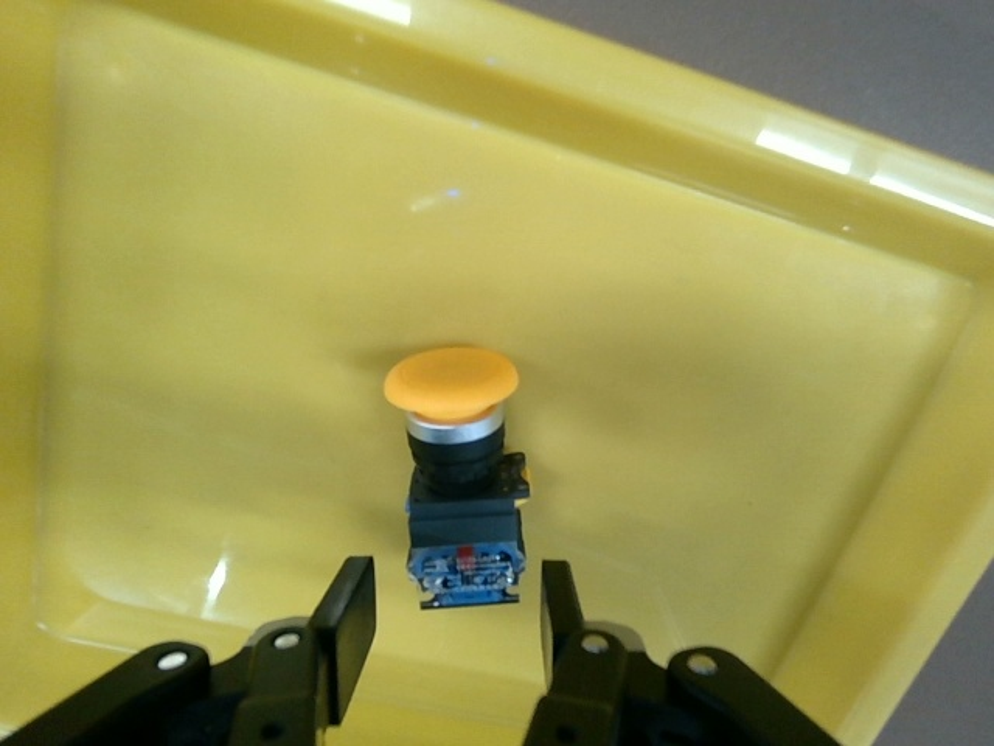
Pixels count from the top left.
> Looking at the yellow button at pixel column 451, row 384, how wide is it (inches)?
Probably around 1.5 inches.
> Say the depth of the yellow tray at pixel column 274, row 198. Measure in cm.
Looks like 17.5 centimetres.
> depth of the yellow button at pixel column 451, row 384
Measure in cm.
Close to 16.9 centimetres.
